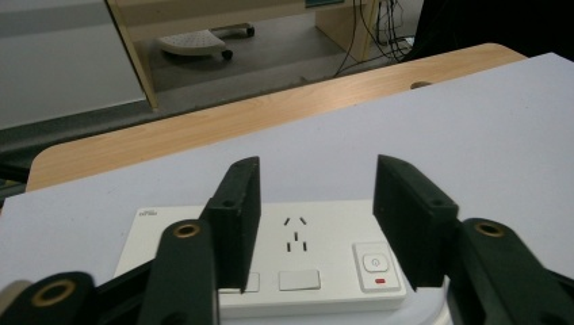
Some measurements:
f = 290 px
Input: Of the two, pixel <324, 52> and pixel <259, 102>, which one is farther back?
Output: Pixel <324, 52>
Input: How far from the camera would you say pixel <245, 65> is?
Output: 5.4 feet
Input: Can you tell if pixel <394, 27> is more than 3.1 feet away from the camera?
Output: Yes
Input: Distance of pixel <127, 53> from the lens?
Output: 3.9 feet
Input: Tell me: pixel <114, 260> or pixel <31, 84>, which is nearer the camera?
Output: Pixel <114, 260>
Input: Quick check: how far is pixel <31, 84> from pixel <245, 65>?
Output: 3.1 feet
